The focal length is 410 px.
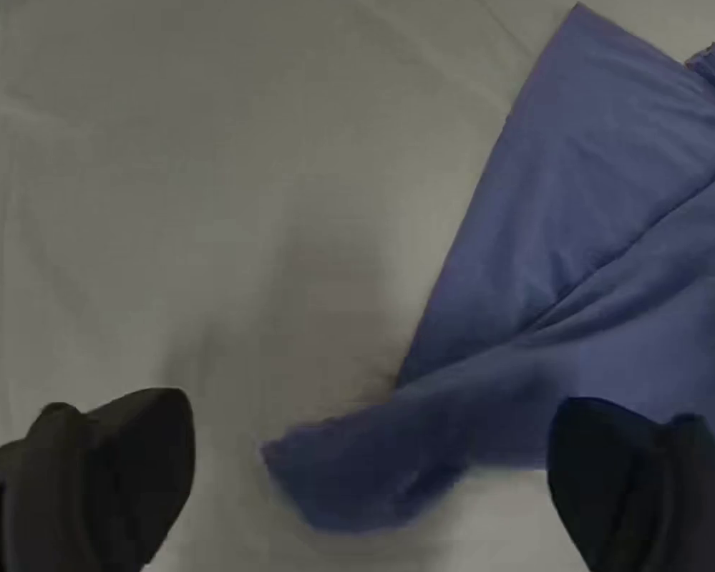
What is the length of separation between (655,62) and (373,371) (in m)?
0.357

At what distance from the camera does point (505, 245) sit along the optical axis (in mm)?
183

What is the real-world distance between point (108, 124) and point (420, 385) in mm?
241

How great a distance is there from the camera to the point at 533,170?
203 millimetres

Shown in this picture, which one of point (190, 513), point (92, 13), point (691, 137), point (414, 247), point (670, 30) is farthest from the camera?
point (670, 30)

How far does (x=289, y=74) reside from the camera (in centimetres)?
23.9

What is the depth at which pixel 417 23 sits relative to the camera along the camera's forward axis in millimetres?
276

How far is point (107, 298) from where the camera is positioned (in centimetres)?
16.7

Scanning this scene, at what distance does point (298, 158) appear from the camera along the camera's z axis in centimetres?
20.6

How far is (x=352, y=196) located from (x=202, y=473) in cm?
14.1

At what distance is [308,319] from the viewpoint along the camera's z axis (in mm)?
167

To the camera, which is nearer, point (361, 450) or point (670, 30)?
point (361, 450)

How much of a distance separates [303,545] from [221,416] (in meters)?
0.057

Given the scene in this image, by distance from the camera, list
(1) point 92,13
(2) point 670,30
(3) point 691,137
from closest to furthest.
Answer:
(3) point 691,137
(1) point 92,13
(2) point 670,30

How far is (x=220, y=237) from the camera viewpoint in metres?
0.183

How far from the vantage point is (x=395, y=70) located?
0.244 metres

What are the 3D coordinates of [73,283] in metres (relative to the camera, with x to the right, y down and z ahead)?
(-0.139, 0.004, 0.169)

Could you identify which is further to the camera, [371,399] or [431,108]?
[431,108]

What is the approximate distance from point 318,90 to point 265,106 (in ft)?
0.116

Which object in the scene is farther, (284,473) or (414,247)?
(414,247)

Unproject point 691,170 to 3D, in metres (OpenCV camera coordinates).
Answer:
(0.231, -0.071, 0.209)

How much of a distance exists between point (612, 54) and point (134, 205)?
373 millimetres

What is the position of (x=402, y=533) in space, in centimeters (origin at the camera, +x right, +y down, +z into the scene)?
(1.5, 9.2, 13.3)
